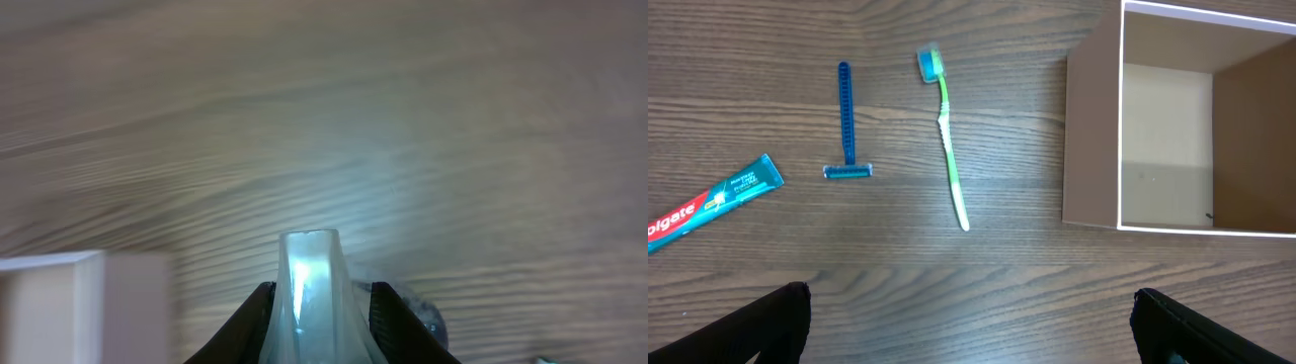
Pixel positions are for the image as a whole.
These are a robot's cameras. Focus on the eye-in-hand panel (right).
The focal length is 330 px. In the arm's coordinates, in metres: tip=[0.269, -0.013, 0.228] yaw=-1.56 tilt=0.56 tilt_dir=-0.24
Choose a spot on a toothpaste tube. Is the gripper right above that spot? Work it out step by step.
Toothpaste tube: pixel (709, 202)
Spot straight below the gripper: (935, 235)
Error right in the picture ≈ -0.201 m
Error up in the picture ≈ 0.029 m
Picture right, in the arm's axes = (cos(yaw), sin(yaw)) = (cos(-1.56), sin(-1.56)) = (0.011, -1.000)
Picture up, in the arm's axes = (-sin(yaw), cos(yaw)) = (1.000, 0.011)
Move = error right × picture right + error up × picture up = -0.201 × (0.011, -1.000) + 0.029 × (1.000, 0.011) = (0.027, 0.201) m
Goal = tip + move = (0.269, -0.013) + (0.027, 0.201) = (0.296, 0.188) m
Length of the move = √(0.027² + 0.201²) = 0.203 m
Lined up (within 0.02 m)? 0.203 ≥ 0.02, so no
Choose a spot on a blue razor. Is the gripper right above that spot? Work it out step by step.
Blue razor: pixel (847, 127)
Spot straight below the gripper: (935, 235)
Error right in the picture ≈ -0.087 m
Error up in the picture ≈ 0.104 m
Picture right, in the arm's axes = (cos(yaw), sin(yaw)) = (cos(-1.56), sin(-1.56)) = (0.011, -1.000)
Picture up, in the arm's axes = (-sin(yaw), cos(yaw)) = (1.000, 0.011)
Move = error right × picture right + error up × picture up = -0.087 × (0.011, -1.000) + 0.104 × (1.000, 0.011) = (0.103, 0.088) m
Goal = tip + move = (0.269, -0.013) + (0.103, 0.088) = (0.372, 0.075) m
Length of the move = √(0.103² + 0.088²) = 0.135 m
Lined up (within 0.02 m)? 0.135 ≥ 0.02, so no
